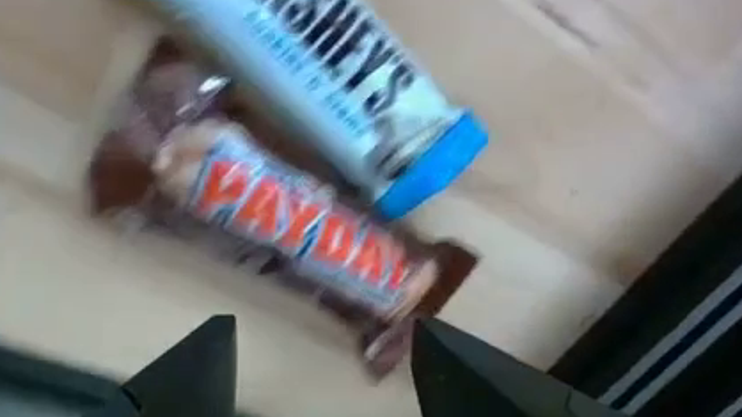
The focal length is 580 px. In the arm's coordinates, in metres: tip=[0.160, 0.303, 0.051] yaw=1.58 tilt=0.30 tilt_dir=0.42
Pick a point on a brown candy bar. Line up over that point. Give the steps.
Brown candy bar: pixel (281, 226)
Spot straight below the gripper: (313, 240)
Gap right in the image ~ -0.008 m
Gap up in the image ~ 0.004 m
Image right, in the arm's axes = (cos(yaw), sin(yaw)) = (cos(1.58), sin(1.58)) = (-0.009, 1.000)
Image up, in the arm's axes = (-sin(yaw), cos(yaw)) = (-1.000, -0.009)
Move = gap right * image right + gap up * image up = -0.008 * (-0.009, 1.000) + 0.004 * (-1.000, -0.009) = (-0.004, -0.008) m
Target = tip + move = (0.160, 0.303) + (-0.004, -0.008) = (0.156, 0.295) m
Length of the move = sqrt((-0.004)**2 + (-0.008)**2) = 0.009 m
Already lined up (within 0.02 m)? 0.009 < 0.02, so yes
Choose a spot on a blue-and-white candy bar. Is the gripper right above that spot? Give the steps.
Blue-and-white candy bar: pixel (288, 43)
Spot straight below the gripper: (313, 240)
Gap right in the image ~ -0.005 m
Gap up in the image ~ 0.043 m
Image right, in the arm's axes = (cos(yaw), sin(yaw)) = (cos(1.58), sin(1.58)) = (-0.009, 1.000)
Image up, in the arm's axes = (-sin(yaw), cos(yaw)) = (-1.000, -0.009)
Move = gap right * image right + gap up * image up = -0.005 * (-0.009, 1.000) + 0.043 * (-1.000, -0.009) = (-0.043, -0.005) m
Target = tip + move = (0.160, 0.303) + (-0.043, -0.005) = (0.117, 0.298) m
Length of the move = sqrt((-0.043)**2 + (-0.005)**2) = 0.043 m
Lined up (within 0.02 m)? 0.043 >= 0.02, so no
